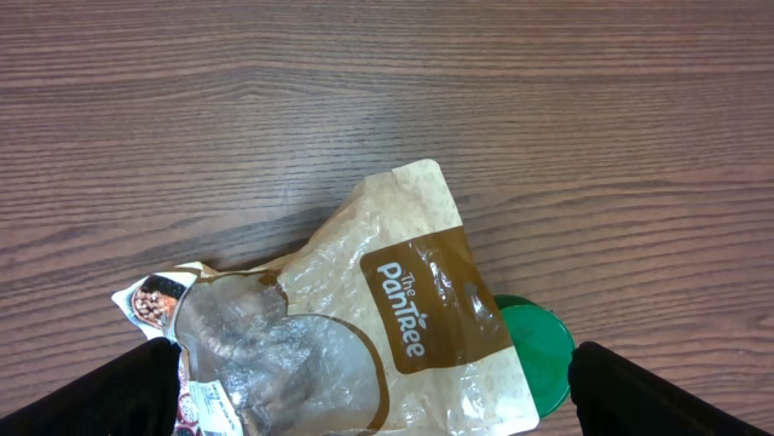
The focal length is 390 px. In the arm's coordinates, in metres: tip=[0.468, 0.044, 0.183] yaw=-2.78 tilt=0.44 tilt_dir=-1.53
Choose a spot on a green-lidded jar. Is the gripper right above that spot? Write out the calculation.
Green-lidded jar: pixel (541, 337)
Where the gripper would land: (351, 278)
Offset right in the image ≈ 0.101 m
Offset up in the image ≈ -0.031 m
Image right, in the arm's axes = (cos(yaw), sin(yaw)) = (cos(-2.78), sin(-2.78)) = (-0.935, -0.354)
Image up, in the arm's axes = (-sin(yaw), cos(yaw)) = (0.354, -0.935)
Move = offset right × image right + offset up × image up = 0.101 × (-0.935, -0.354) + (-0.031) × (0.354, -0.935) = (-0.105, -0.007) m
Target = tip + move = (0.468, 0.044) + (-0.105, -0.007) = (0.363, 0.037) m
Length of the move = √((-0.105)² + (-0.007)²) = 0.105 m
Lined up (within 0.02 m)? 0.105 ≥ 0.02, so no
